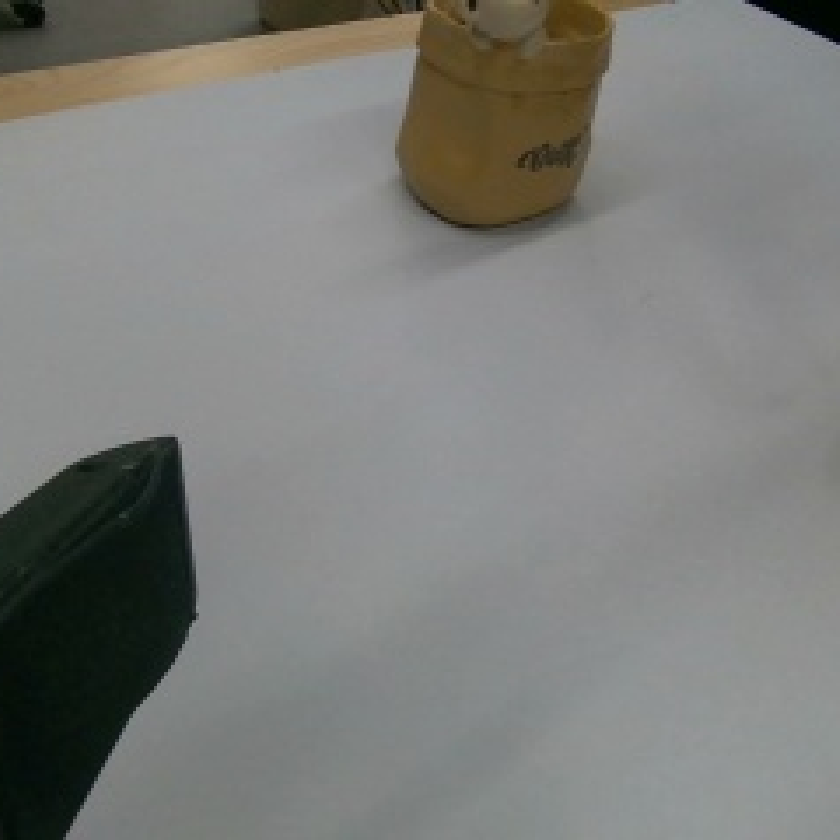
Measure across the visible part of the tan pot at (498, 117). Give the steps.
True size ≈ 7.5 cm
Opposite edges: (412, 90), (590, 125)
Apparent size = sqrt((590 - 412)^2 + (125 - 90)^2) = 181 px
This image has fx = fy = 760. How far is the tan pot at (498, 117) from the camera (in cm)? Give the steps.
Depth = focal length * true size / apparent size = 760 * 7.5 / 181 = 31.5 cm
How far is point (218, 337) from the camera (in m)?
0.263
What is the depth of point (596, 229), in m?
0.341
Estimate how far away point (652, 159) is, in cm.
39.6
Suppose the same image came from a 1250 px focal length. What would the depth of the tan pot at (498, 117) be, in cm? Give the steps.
Depth = focal length * true size / apparent size = 1250 * 7.5 / 181 = 51.8 cm
